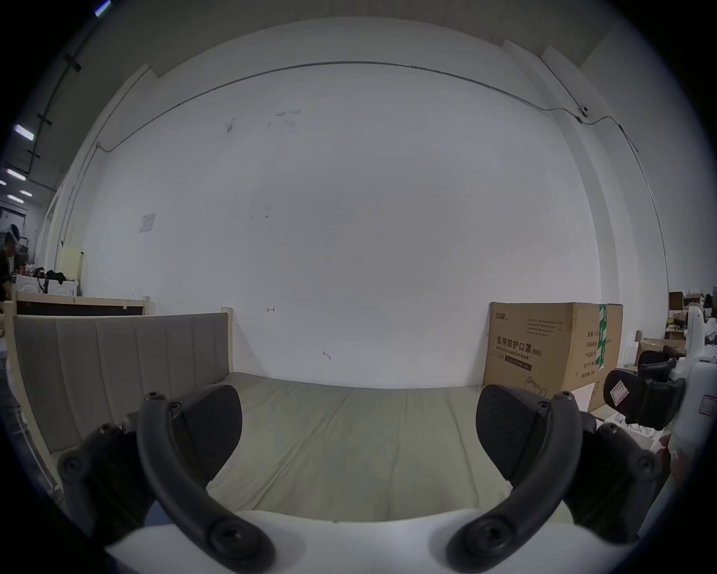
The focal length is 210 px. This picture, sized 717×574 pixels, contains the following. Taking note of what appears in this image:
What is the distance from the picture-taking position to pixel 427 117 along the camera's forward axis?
1188 millimetres

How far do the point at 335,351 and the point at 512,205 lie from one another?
4.820ft

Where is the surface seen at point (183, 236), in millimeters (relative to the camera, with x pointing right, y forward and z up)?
(-1256, 1159, 371)

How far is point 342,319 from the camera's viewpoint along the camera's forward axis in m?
1.110

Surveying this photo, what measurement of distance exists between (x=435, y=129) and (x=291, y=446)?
1.898 metres

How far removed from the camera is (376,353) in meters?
1.093

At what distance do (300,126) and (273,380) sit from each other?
5.474 ft

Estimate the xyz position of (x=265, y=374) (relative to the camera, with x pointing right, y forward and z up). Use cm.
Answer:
(-53.9, 109.0, -50.1)

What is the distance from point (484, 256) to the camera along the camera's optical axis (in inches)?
44.00

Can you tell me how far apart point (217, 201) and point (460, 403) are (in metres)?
1.871

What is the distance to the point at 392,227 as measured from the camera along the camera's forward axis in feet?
3.735

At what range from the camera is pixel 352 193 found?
1.154 m

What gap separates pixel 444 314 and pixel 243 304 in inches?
45.18

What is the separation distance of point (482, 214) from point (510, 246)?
275 millimetres

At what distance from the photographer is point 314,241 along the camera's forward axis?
1.139 meters

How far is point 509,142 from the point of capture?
3.758ft

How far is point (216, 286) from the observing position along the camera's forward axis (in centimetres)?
113.2

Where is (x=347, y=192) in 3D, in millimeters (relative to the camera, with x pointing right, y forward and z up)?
(-64, 1155, 554)
